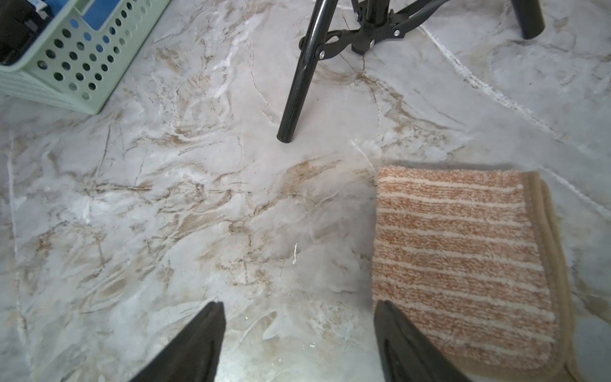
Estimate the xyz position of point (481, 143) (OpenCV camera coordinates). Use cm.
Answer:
(16.6, -3.9, 19.6)

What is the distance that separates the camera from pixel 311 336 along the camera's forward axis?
16.9cm

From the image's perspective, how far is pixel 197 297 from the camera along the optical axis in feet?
0.635

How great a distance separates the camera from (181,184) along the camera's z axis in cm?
23.5

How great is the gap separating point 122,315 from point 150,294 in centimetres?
3.0

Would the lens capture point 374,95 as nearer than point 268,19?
Yes

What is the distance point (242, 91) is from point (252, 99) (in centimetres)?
1.9

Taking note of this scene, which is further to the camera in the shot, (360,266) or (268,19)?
(268,19)

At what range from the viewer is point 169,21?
0.337m

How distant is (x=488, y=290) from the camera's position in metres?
0.145

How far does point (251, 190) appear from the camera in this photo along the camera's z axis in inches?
8.61

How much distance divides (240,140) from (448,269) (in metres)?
0.221

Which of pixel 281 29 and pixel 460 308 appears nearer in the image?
pixel 460 308

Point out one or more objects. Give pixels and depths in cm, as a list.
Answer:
- tripod leg [299,83]: 19.0 cm

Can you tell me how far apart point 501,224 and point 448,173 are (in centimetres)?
4.9

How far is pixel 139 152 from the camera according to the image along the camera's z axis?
0.853ft

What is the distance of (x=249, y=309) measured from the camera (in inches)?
7.21

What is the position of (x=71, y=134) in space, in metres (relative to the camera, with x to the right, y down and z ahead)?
(-0.312, -0.070, 0.291)
